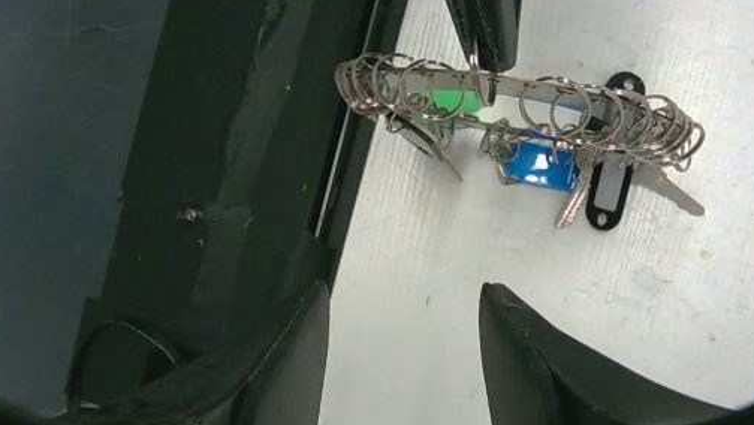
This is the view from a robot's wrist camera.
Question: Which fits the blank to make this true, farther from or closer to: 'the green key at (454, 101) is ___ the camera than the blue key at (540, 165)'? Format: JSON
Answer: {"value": "closer to"}

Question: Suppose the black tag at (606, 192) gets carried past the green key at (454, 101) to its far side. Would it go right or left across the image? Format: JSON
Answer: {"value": "left"}

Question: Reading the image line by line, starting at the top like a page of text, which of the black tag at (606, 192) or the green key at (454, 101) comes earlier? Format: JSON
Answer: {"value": "the green key"}

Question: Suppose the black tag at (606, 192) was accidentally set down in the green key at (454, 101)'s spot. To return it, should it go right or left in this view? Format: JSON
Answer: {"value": "right"}

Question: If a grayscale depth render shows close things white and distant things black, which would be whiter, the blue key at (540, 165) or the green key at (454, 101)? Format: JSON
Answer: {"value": "the green key"}

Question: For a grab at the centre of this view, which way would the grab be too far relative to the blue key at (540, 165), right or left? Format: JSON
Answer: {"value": "left"}

